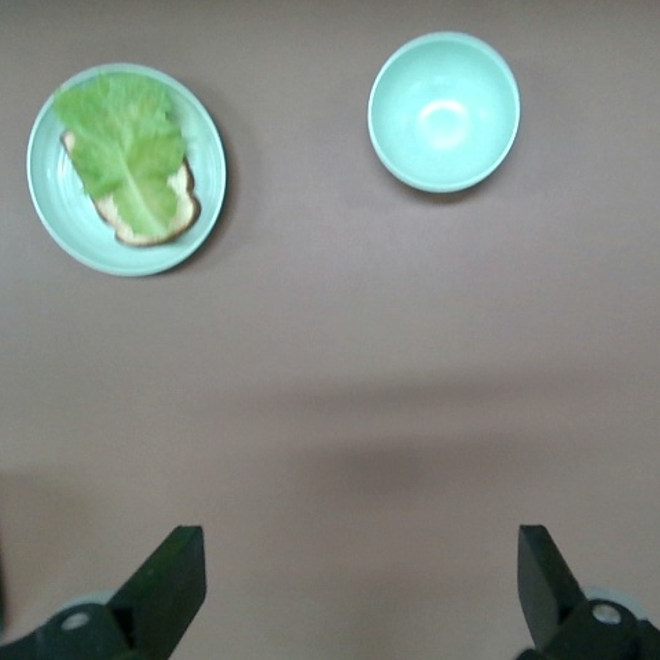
To slide the green plate at (72, 220) toward the centre of the photo, which side of it should you push on, right or left?

left

Which side edge of the frame is the pale green bowl at (444, 96) farthest from: right or left?

left

Which image half, right or left, should the arm drop a lid in so it is on the other side from the pale green bowl at (444, 96)?

left

